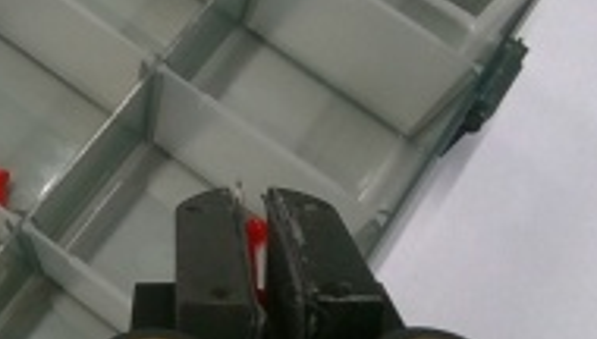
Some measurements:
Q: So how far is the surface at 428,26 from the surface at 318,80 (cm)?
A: ~4.3cm.
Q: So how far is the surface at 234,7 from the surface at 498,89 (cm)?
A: ~7.2cm.
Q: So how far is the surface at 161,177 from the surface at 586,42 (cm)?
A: ~15.2cm.
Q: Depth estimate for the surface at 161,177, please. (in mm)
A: ~191mm.
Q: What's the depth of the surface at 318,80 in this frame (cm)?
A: ~21.6cm.
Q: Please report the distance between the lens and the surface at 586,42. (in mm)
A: ~251mm.
